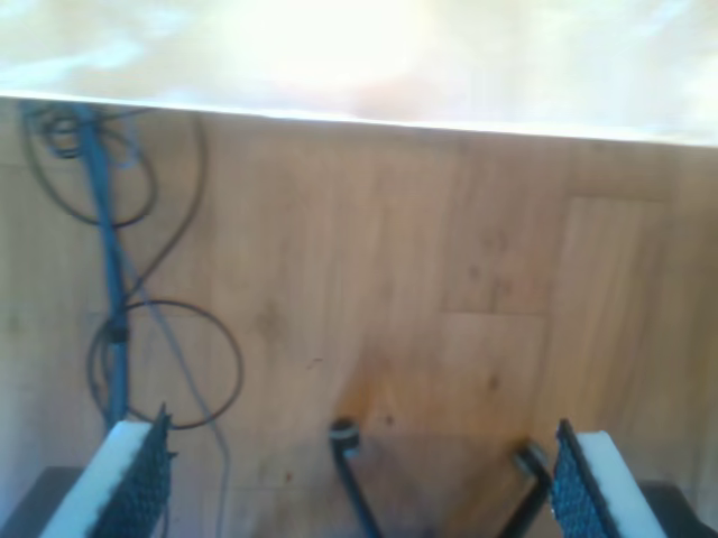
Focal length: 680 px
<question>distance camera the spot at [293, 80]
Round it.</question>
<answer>33 centimetres.</answer>
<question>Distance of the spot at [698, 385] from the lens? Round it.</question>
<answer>44 centimetres.</answer>
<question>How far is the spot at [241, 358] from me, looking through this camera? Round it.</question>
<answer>39 centimetres.</answer>
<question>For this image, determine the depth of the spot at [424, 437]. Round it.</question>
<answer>43 centimetres.</answer>
